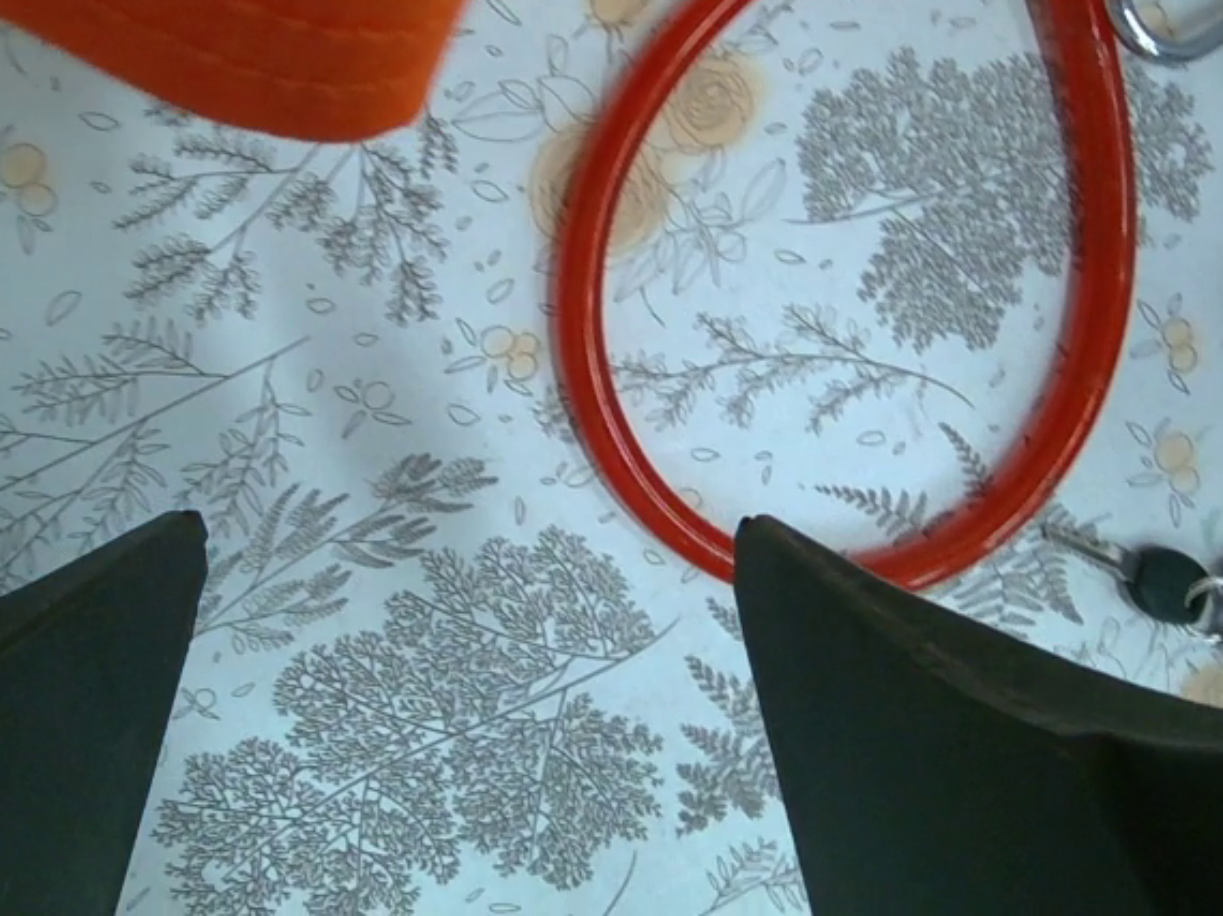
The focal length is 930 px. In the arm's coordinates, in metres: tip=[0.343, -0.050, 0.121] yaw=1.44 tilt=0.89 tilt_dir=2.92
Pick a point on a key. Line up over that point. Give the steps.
Key: at (1157, 571)
Going straight down, the gripper lands at: (429, 480)
Gap right in the image ≈ 0.223 m
Gap up in the image ≈ -0.028 m
Image right, in the arm's axes = (cos(yaw), sin(yaw)) = (cos(1.44), sin(1.44)) = (0.130, 0.991)
Image up, in the arm's axes = (-sin(yaw), cos(yaw)) = (-0.991, 0.130)
Move = gap right · image right + gap up · image up = 0.223 · (0.130, 0.991) + (-0.028) · (-0.991, 0.130) = (0.057, 0.217) m
Goal = tip + move = (0.343, -0.050) + (0.057, 0.217) = (0.400, 0.167) m
Distance to move = √(0.057² + 0.217²) = 0.224 m
Lined up already (within 0.02 m)? 0.224 ≥ 0.02, so no
